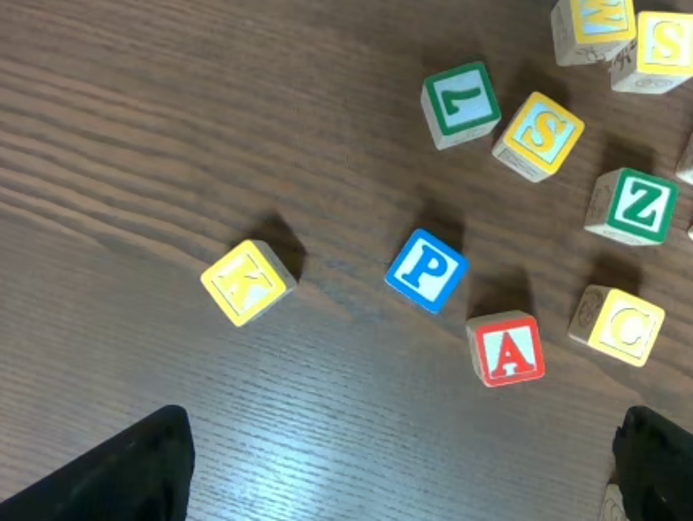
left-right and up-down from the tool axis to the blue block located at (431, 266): 0.6 inches to the right; 1.7 inches down
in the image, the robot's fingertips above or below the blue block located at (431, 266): below
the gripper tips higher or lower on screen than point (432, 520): higher
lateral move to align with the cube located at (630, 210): 4.3 inches to the right
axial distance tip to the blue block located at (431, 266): 5.8 inches
